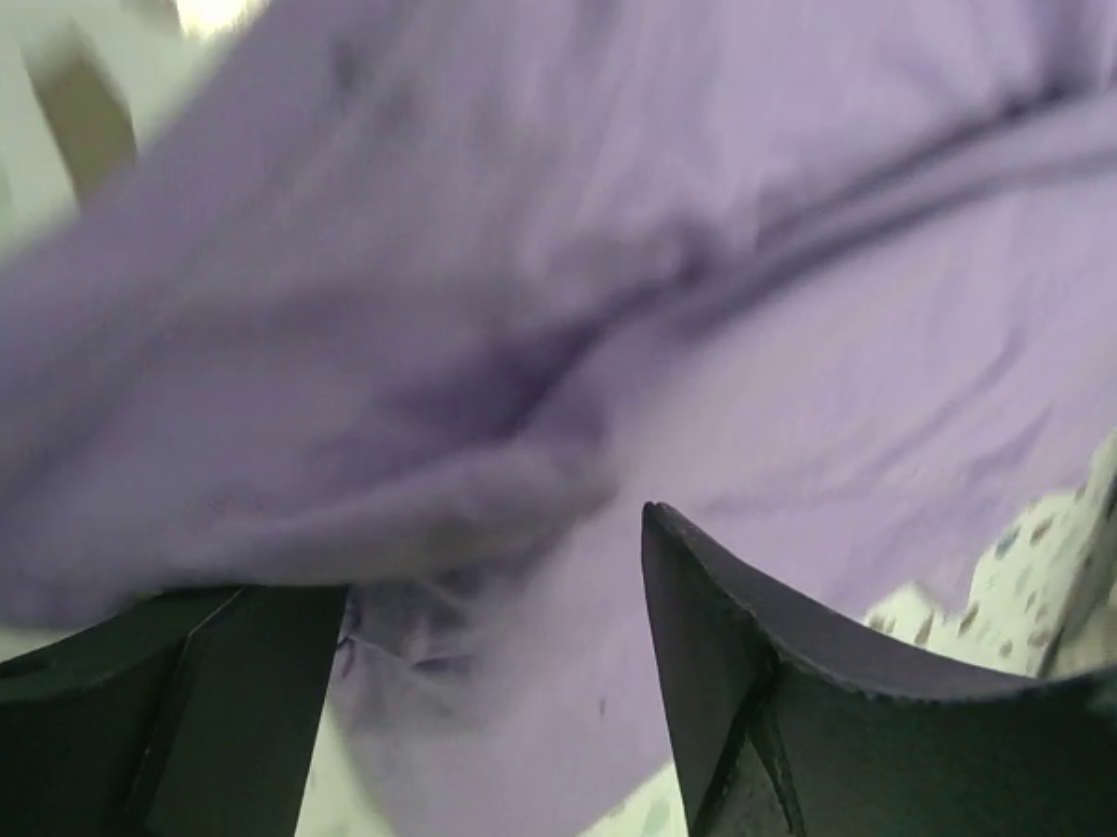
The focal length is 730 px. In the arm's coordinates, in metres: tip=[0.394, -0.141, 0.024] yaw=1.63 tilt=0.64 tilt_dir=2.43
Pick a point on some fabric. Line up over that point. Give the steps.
Fabric: pixel (510, 217)
Where the gripper would land: (492, 515)
Offset right in the picture ≈ 0.009 m
Offset up in the picture ≈ 0.058 m
Picture right, in the arm's axes = (cos(yaw), sin(yaw)) = (cos(1.63), sin(1.63)) = (-0.059, 0.998)
Picture up, in the arm's axes = (-sin(yaw), cos(yaw)) = (-0.998, -0.059)
Move = offset right × picture right + offset up × picture up = 0.009 × (-0.059, 0.998) + 0.058 × (-0.998, -0.059) = (-0.058, 0.006) m
Target = tip + move = (0.394, -0.141) + (-0.058, 0.006) = (0.336, -0.135) m
Distance to move = √((-0.058)² + 0.006²) = 0.058 m
Already lined up (within 0.02 m)? 0.058 ≥ 0.02, so no
